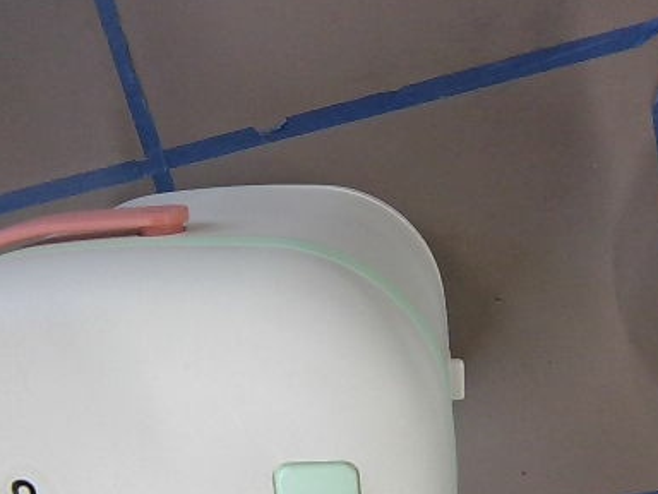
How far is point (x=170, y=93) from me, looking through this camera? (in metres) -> 0.398 metres
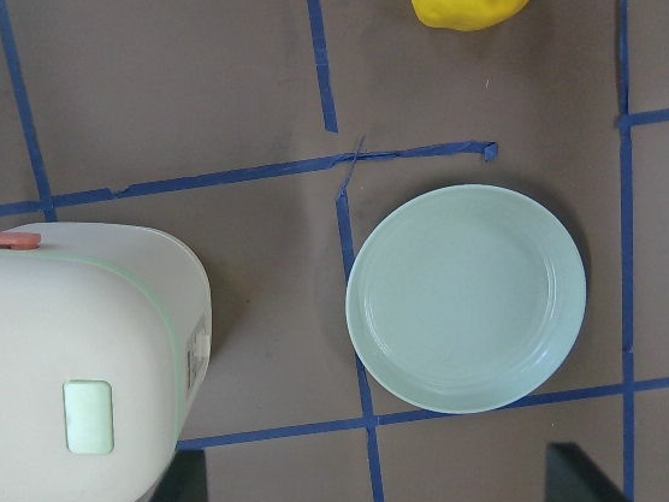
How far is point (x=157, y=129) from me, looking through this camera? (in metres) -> 0.454 metres
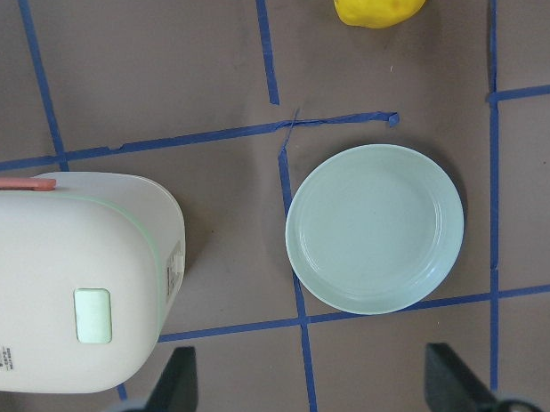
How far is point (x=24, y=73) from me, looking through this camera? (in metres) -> 0.440 metres
